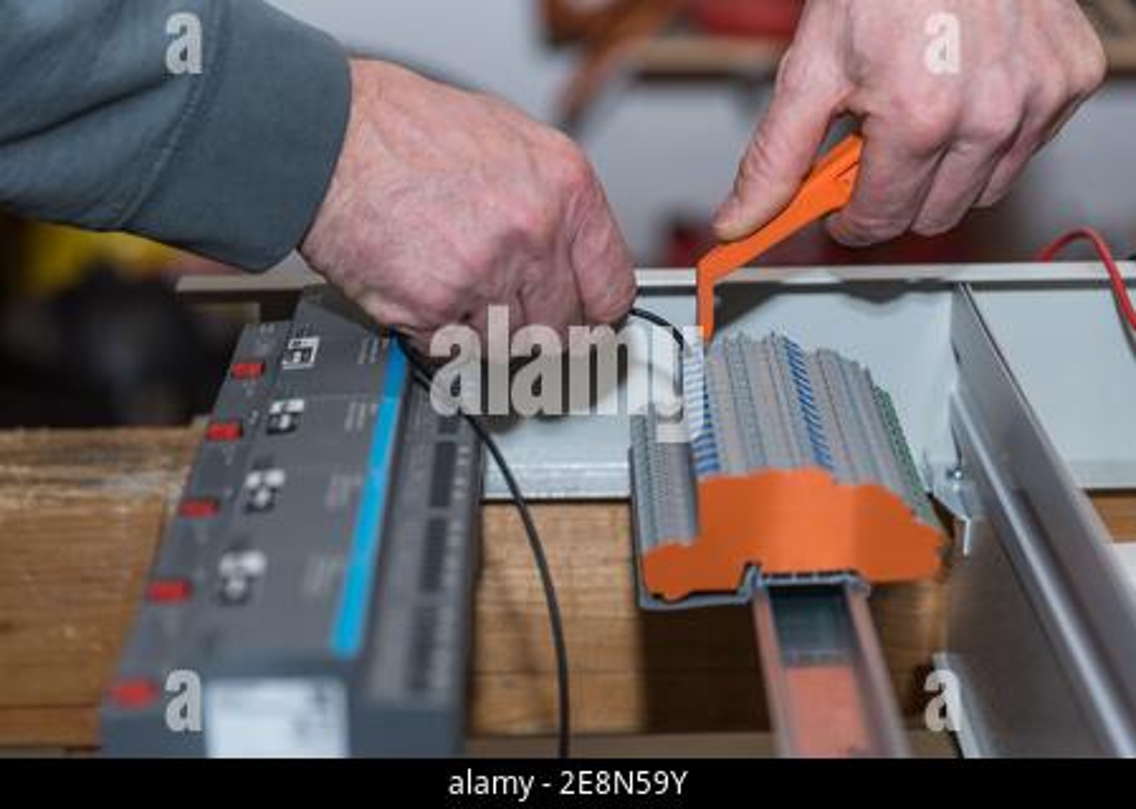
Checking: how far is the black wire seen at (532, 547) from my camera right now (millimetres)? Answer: About 791 millimetres from the camera.
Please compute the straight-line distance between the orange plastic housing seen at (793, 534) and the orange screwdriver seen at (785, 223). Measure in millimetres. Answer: Somewhere around 147 millimetres.
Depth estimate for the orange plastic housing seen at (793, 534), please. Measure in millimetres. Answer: Its depth is about 716 millimetres.
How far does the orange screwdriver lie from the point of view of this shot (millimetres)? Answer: Estimated at 820 millimetres.
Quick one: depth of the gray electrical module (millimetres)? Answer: Approximately 673 millimetres.
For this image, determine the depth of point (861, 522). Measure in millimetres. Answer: Somewhere near 713 millimetres.
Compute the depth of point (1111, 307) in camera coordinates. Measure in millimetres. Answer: The depth is 850 millimetres.
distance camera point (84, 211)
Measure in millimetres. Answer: Estimated at 775 millimetres.
